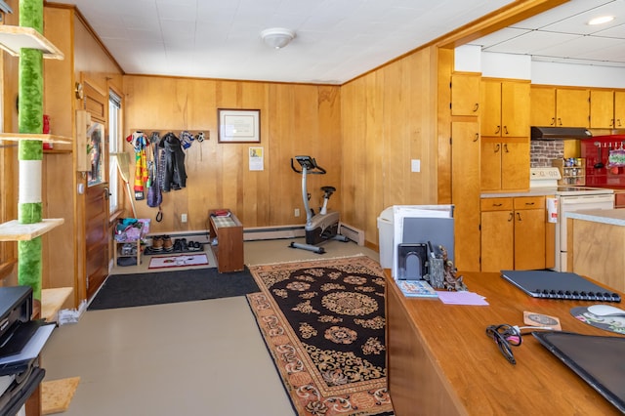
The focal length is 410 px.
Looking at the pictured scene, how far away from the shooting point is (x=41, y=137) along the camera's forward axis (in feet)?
6.19

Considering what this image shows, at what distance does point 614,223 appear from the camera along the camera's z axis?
2922 millimetres

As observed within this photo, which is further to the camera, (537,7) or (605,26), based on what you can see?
(605,26)

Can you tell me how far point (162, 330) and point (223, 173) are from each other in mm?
3812

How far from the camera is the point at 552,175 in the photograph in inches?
227

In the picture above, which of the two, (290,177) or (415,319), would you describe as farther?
(290,177)

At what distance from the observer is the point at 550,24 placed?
3947 mm

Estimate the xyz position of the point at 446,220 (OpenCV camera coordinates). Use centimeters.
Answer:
(68, 6, 207)

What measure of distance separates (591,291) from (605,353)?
2.24ft

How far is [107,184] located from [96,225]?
77cm

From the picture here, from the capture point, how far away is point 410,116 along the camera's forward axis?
16.2 feet

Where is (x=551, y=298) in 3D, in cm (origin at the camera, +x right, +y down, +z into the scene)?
(98, 37, 168)

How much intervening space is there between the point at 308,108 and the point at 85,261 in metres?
4.49

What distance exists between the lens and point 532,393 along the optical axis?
1.04 meters

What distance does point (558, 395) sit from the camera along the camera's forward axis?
3.35ft

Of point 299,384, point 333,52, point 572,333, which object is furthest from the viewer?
point 333,52

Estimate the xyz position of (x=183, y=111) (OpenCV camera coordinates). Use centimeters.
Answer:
(-204, -152, 648)

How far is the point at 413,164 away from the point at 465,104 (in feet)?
2.88

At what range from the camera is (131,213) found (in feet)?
20.8

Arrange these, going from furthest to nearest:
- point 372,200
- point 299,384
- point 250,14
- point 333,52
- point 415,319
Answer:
point 372,200, point 333,52, point 250,14, point 299,384, point 415,319

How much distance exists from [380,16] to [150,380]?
3.43m

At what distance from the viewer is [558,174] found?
228 inches

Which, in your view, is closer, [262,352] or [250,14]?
[262,352]
